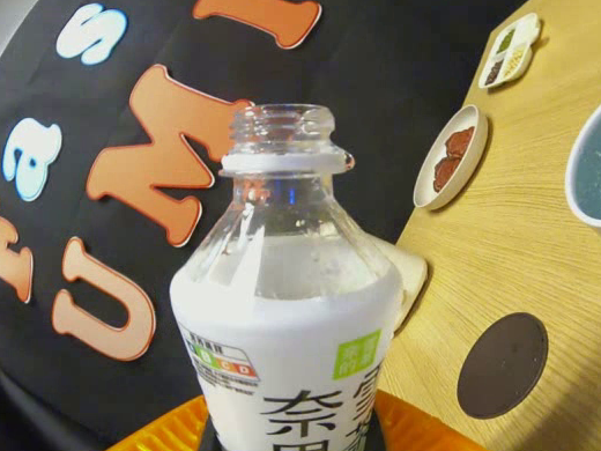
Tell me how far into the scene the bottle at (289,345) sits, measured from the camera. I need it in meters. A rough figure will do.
0.08 m

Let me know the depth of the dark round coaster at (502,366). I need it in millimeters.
238 mm

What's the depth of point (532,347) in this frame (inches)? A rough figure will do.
9 in

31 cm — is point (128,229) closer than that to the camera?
no

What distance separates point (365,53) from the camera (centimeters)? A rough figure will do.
70 cm

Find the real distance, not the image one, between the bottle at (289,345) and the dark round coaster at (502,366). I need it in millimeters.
243 mm

